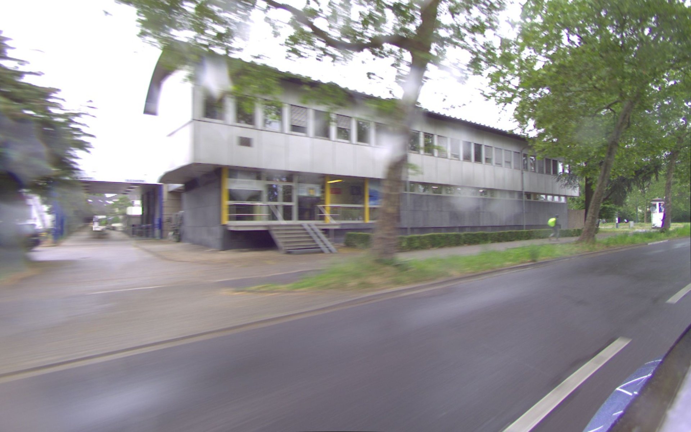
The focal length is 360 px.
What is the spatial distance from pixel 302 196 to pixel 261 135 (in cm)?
405

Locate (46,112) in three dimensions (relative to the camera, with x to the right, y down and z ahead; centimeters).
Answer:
(-1003, -327, 1218)

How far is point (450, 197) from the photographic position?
2717 centimetres

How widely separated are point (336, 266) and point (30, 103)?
11.3 metres

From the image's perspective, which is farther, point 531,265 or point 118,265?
point 118,265

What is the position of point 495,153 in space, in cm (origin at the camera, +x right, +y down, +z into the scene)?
(1301, -470, 3002)

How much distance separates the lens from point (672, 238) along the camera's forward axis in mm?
21599

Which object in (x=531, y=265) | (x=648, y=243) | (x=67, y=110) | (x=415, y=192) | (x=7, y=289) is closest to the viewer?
(x=7, y=289)

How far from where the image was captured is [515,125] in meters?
17.4

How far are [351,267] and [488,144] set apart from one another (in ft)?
82.4

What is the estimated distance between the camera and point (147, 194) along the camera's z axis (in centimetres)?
3661

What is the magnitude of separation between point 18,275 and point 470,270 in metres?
12.4

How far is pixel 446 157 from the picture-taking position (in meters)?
26.2

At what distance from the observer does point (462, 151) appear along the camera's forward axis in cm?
2734

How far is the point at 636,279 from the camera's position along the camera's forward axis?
8.30m

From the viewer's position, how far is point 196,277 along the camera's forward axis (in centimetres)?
957

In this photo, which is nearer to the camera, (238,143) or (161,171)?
(238,143)

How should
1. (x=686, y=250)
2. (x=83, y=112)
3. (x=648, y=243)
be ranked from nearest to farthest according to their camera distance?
(x=83, y=112) → (x=686, y=250) → (x=648, y=243)

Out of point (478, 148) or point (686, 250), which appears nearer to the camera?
point (686, 250)

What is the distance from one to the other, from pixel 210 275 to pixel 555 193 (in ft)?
125

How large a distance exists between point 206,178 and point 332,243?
26.0 feet

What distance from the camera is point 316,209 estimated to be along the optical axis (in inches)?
830

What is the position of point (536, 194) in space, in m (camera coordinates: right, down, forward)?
(19.10, -1.62, 34.86)
